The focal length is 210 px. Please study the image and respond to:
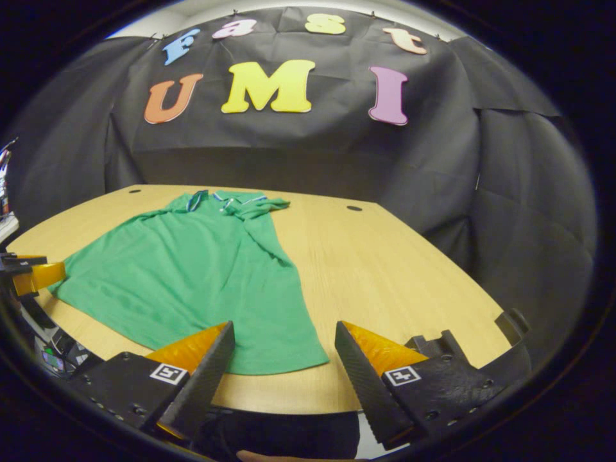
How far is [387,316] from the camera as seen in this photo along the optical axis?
218 millimetres

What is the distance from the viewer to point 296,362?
14.5 centimetres

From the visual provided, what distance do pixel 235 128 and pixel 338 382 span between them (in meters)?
0.843

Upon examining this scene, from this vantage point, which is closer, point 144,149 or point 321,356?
point 321,356

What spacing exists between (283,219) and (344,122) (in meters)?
0.474

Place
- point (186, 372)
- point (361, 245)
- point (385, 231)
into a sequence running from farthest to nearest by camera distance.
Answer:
point (385, 231)
point (361, 245)
point (186, 372)

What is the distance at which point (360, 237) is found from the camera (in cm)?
43.8

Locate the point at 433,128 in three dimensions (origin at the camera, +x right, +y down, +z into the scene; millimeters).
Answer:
(498, -452, 592)

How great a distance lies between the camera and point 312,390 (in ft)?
0.392

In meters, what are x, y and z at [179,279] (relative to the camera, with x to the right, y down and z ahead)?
(-0.167, 0.072, 0.226)

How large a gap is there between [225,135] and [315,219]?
1.719ft

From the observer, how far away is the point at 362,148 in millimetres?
679

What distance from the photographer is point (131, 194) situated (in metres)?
0.566

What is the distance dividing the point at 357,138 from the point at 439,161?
34.0 centimetres

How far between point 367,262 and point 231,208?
12.77 inches

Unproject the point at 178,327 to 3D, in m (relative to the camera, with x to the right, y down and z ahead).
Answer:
(-0.128, 0.111, 0.155)

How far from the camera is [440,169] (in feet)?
2.123

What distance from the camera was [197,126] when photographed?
0.643 m

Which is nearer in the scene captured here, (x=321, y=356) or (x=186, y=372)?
(x=186, y=372)

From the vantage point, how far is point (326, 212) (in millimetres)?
581

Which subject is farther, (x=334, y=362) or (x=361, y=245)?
(x=361, y=245)

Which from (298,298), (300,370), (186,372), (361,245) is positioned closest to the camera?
(186,372)

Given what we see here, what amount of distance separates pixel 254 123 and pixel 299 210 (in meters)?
0.431
